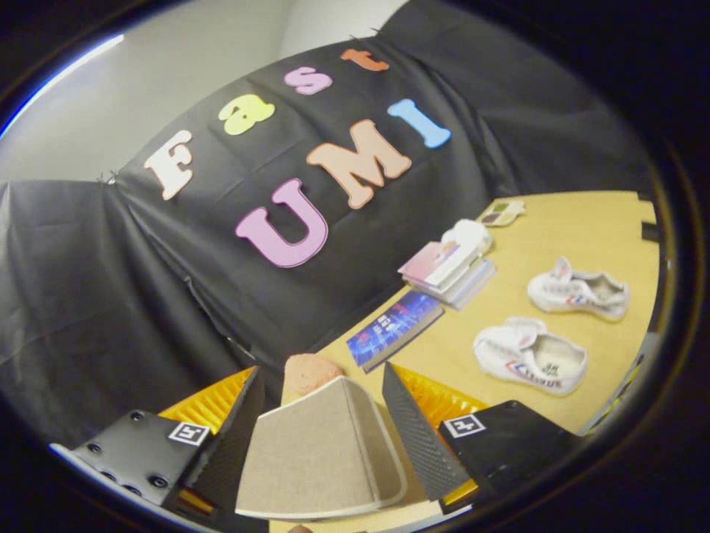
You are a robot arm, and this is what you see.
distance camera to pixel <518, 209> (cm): 73
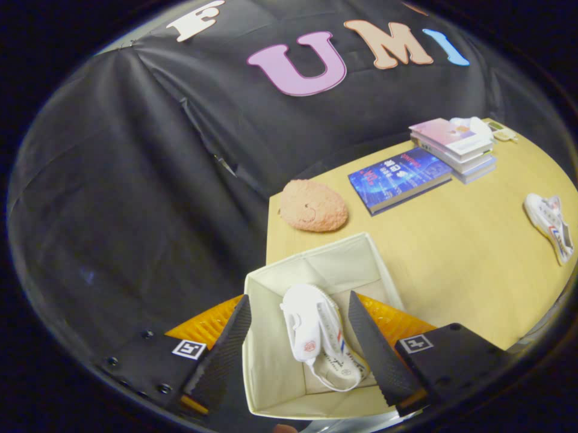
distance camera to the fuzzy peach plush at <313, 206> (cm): 44
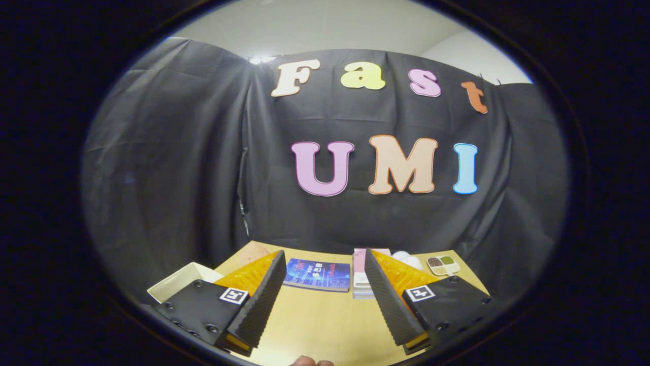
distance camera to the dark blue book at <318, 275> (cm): 55
